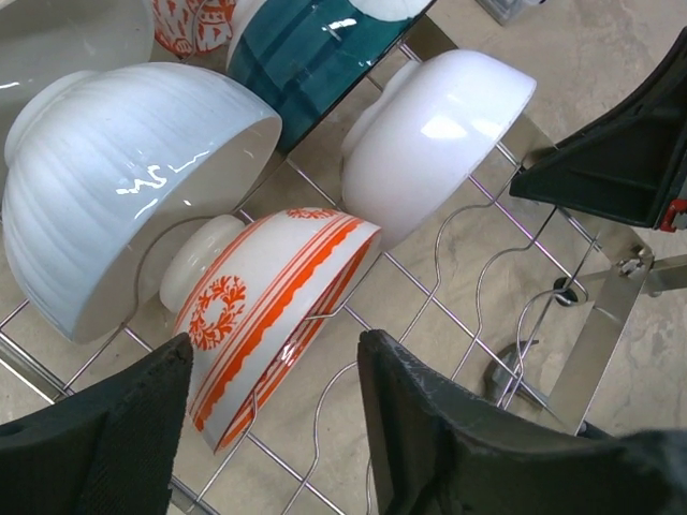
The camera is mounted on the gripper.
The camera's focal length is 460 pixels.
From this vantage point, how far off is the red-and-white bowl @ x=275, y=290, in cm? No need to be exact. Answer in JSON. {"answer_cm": 15}
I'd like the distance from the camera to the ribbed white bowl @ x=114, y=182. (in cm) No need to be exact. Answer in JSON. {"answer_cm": 13}
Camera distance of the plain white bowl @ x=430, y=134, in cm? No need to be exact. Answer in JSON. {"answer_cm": 19}
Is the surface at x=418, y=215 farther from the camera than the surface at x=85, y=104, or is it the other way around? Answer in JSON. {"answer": "surface at x=418, y=215"}
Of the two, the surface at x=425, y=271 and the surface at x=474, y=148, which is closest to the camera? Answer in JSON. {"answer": "surface at x=474, y=148"}
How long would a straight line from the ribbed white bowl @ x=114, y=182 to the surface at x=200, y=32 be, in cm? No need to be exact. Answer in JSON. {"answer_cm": 16}
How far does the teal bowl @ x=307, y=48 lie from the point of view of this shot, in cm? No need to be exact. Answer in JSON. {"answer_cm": 18}
